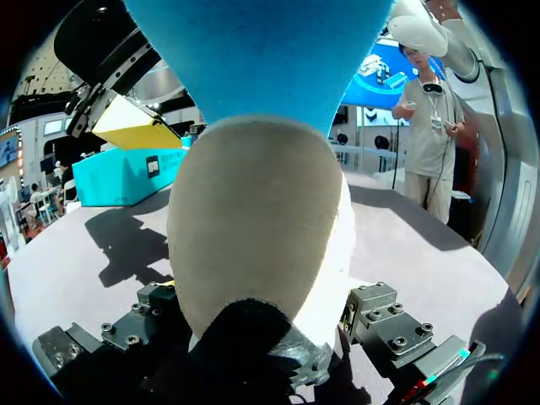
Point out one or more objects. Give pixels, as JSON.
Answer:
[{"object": "blue underside", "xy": [254, 59]}]

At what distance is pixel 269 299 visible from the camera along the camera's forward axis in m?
0.06

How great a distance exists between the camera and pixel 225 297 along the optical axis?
0.198 ft

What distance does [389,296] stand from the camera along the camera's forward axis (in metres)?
0.08

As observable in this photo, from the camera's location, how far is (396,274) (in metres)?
0.14

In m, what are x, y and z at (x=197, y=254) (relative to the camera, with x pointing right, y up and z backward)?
(-0.028, -0.019, -0.065)

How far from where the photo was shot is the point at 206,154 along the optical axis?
67 millimetres

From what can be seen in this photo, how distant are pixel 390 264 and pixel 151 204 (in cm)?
42.9

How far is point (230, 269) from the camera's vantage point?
0.201 ft

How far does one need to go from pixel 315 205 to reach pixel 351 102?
1.54 m

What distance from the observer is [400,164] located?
2.00m

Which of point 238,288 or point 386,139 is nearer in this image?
point 238,288

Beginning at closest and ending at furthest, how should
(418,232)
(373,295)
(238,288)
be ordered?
1. (238,288)
2. (373,295)
3. (418,232)

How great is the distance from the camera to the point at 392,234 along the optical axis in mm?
201

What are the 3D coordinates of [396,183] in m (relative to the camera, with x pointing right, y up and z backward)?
(1.322, 0.237, -1.500)

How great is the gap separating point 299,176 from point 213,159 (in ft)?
0.11

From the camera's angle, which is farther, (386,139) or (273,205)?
(386,139)

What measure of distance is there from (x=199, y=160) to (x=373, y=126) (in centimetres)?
440.5
